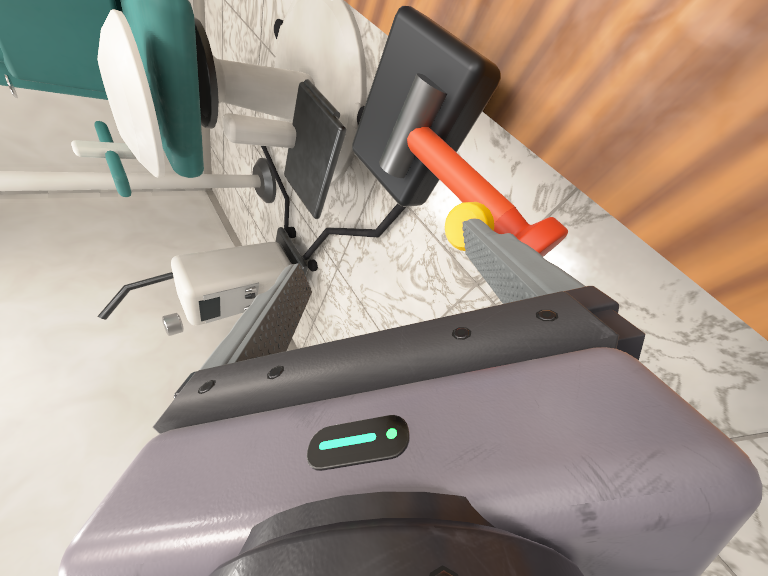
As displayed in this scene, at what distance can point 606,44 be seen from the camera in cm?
22.5

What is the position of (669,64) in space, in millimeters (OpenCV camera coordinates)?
(214, -168, 204)

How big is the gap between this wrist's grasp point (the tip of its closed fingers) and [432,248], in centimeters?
120.4

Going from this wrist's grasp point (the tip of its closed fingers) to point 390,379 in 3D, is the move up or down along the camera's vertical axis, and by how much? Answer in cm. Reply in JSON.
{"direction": "down", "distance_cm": 4.0}

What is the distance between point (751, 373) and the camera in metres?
0.70

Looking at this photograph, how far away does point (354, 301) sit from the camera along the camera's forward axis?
1.99 meters

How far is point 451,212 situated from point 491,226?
1.21 inches

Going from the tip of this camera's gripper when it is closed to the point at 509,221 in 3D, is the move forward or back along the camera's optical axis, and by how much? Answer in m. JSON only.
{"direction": "forward", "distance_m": 0.044}

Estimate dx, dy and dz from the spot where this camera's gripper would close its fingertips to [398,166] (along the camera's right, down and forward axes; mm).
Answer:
(17, -115, 116)

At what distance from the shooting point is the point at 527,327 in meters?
0.06

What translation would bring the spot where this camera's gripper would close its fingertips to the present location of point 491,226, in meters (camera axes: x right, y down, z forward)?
(0.077, -0.024, 0.008)

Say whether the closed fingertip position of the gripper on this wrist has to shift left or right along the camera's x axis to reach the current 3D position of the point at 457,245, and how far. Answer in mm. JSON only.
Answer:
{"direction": "right", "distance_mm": 57}

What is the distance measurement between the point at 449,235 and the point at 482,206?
0.100ft

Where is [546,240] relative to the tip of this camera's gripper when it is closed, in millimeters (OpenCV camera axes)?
(123, -16, 19)

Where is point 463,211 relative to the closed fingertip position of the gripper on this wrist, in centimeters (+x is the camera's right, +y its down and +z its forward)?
(5.8, -3.5, 1.0)

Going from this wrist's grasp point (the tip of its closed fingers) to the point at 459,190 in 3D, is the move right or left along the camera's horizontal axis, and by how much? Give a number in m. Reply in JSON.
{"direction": "right", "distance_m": 0.071}

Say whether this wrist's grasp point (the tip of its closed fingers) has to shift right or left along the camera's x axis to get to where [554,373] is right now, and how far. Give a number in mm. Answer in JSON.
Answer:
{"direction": "right", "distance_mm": 33}

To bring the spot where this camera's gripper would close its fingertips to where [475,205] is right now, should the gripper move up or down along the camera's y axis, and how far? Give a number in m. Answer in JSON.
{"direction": "up", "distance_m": 0.038}

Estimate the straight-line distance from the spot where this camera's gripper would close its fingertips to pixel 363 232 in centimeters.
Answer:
148.4
